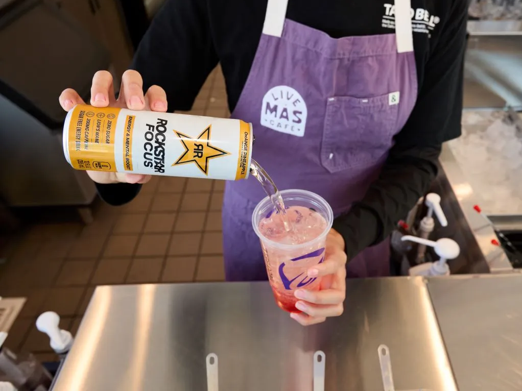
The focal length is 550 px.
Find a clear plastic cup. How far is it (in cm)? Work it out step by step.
Pixel: (293, 255)
Opposite edges: (287, 311), (298, 189)
Size in pixels = √((298 − 287)² + (311 − 189)²) = 122 px
Actual size ≈ 12.0 cm
Distance = focal length × actual size ÷ size in pixels = 550 × 12.0 ÷ 122 = 54.1 cm
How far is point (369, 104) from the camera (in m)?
0.666
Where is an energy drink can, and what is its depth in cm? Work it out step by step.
Pixel: (157, 143)
Opposite edges: (63, 136), (251, 150)
Size in pixels = √((251 − 63)² + (150 − 136)²) = 189 px
Actual size ≈ 16.7 cm
Distance = focal length × actual size ÷ size in pixels = 550 × 16.7 ÷ 189 = 48.6 cm
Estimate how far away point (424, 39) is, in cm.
65.5
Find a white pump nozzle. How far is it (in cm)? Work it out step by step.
Pixel: (438, 246)
Opposite edges: (402, 236), (459, 252)
Size in pixels = √((459 − 402)² + (252 − 236)²) = 59 px
Actual size ≈ 7.6 cm
Distance = focal length × actual size ÷ size in pixels = 550 × 7.6 ÷ 59 = 70.8 cm
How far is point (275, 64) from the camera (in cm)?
65.0
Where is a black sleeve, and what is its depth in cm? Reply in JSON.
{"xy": [414, 142], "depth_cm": 72.7}
